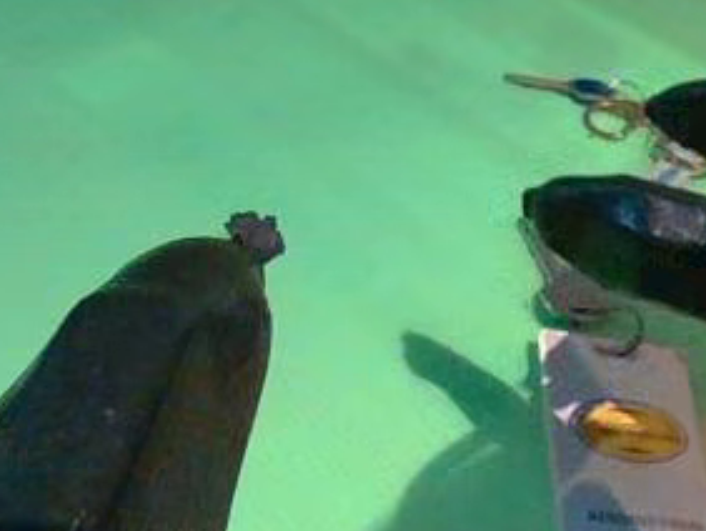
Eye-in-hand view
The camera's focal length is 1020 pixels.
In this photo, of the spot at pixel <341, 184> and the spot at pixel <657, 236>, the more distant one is the spot at pixel <341, 184>.
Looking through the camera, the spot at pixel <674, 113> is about 28.3 centimetres away.
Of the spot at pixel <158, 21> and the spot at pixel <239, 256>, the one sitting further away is the spot at pixel <158, 21>.
